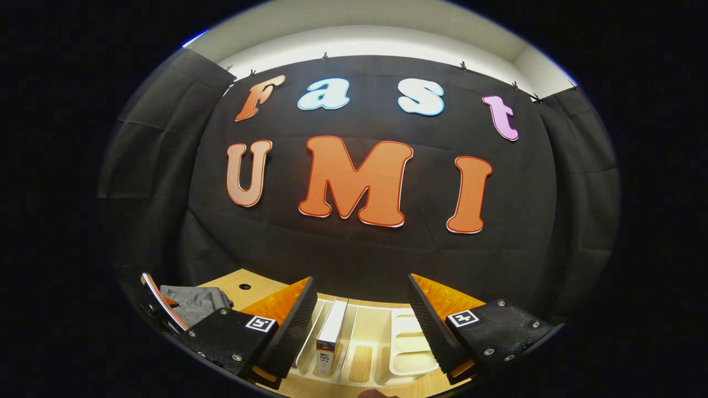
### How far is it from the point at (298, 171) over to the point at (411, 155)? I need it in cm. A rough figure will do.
38 cm

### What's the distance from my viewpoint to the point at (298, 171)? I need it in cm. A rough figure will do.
58 cm

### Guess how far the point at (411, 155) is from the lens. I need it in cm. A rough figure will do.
51 cm

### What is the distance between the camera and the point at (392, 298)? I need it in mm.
585 mm

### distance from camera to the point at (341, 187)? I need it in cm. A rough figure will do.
55 cm

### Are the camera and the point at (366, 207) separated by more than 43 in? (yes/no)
no

